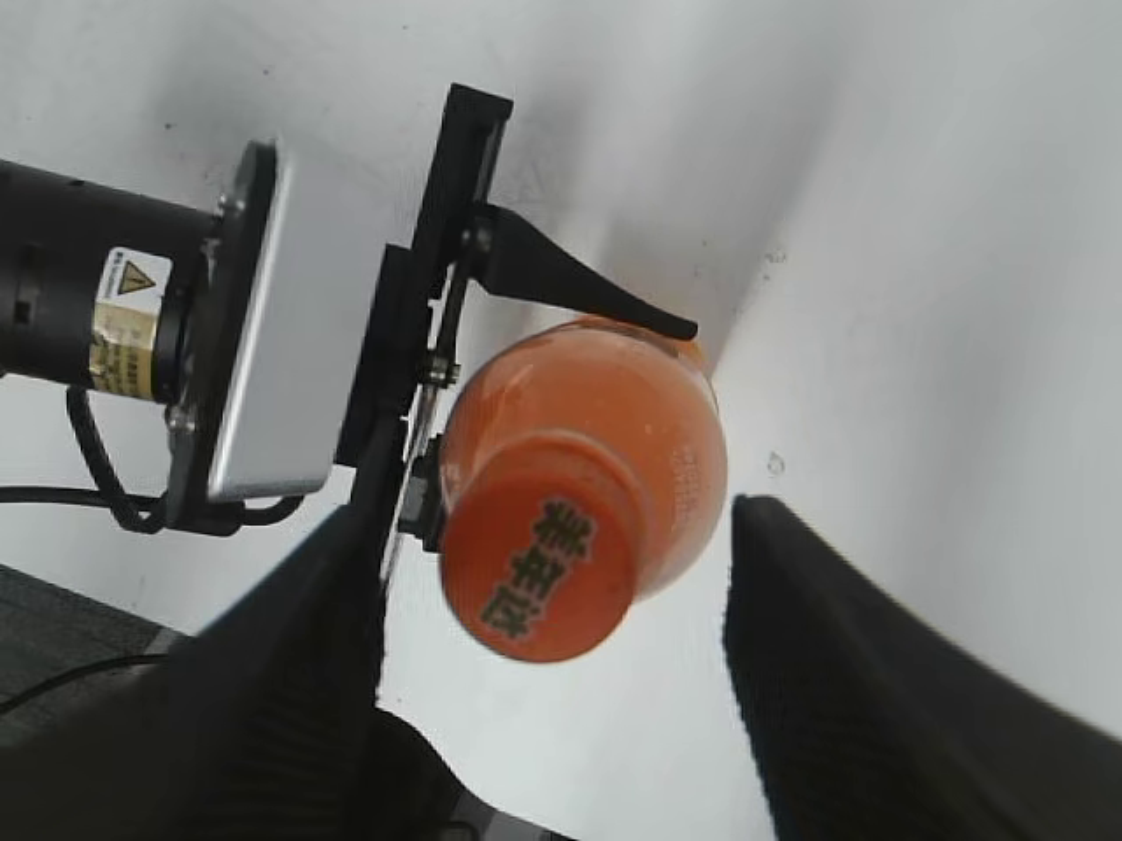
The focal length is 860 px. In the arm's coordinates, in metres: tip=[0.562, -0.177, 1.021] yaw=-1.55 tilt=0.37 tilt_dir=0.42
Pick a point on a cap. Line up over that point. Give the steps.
Cap: at (537, 570)
Where the gripper would land: (557, 565)
Error right in the picture ≈ -0.003 m
Error up in the picture ≈ -0.001 m
Picture right, in the arm's axes = (cos(yaw), sin(yaw)) = (cos(-1.55), sin(-1.55)) = (0.021, -1.000)
Picture up, in the arm's axes = (-sin(yaw), cos(yaw)) = (1.000, 0.021)
Move = error right · picture right + error up · picture up = -0.003 · (0.021, -1.000) + (-0.001) · (1.000, 0.021) = (-0.001, 0.003) m
New position = tip + move = (0.562, -0.177) + (-0.001, 0.003) = (0.561, -0.174) m
Length of the move = √((-0.001)² + 0.003²) = 0.003 m
Lined up already (within 0.02 m)? 0.003 < 0.02, so yes
